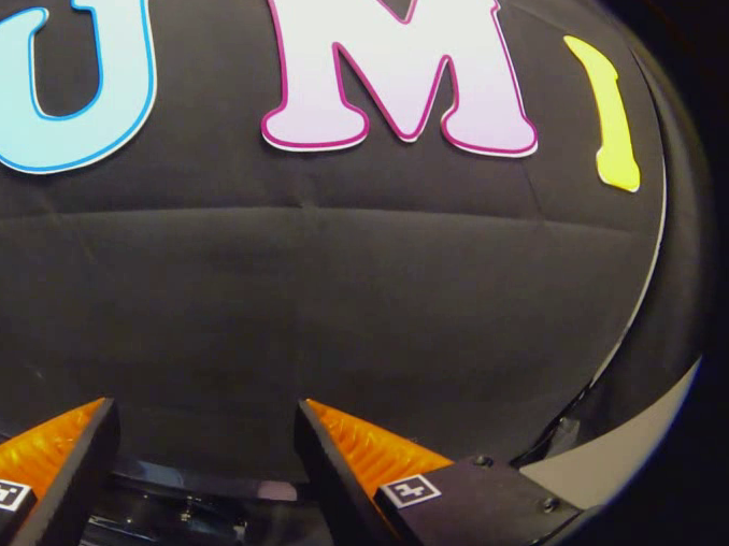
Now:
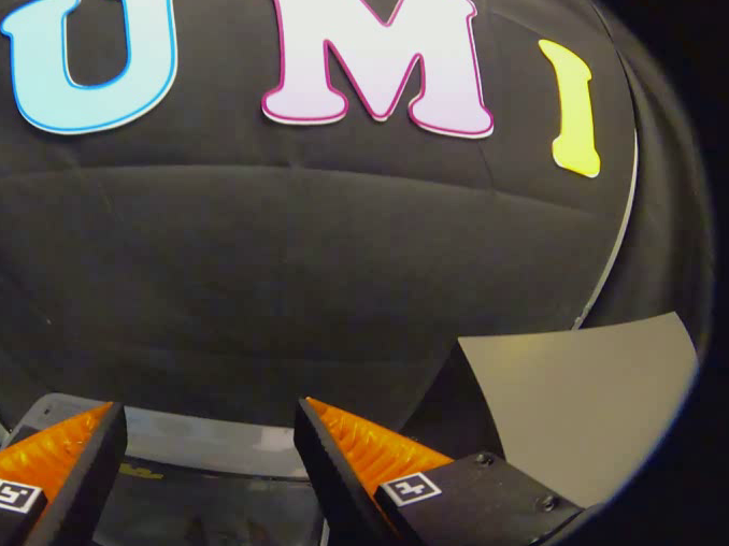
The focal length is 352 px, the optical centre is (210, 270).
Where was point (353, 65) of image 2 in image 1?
[370, 72]
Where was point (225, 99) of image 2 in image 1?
[217, 124]
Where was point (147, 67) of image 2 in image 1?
[123, 90]
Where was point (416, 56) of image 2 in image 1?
[444, 58]
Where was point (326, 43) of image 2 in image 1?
[335, 47]
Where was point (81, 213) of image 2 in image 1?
[61, 264]
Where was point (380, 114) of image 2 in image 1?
[408, 133]
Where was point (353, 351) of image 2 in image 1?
[377, 412]
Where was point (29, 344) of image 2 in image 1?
[24, 396]
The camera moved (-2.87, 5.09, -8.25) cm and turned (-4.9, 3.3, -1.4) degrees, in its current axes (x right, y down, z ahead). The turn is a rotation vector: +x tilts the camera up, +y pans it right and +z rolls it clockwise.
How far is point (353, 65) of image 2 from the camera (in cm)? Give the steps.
Match in image 1: (370, 72)
Lens distortion: too large to triangulate
Depth ≈ 36.1 cm
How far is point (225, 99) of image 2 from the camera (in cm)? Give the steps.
Match in image 1: (217, 124)
Lens distortion: too large to triangulate
Depth ≈ 41.7 cm
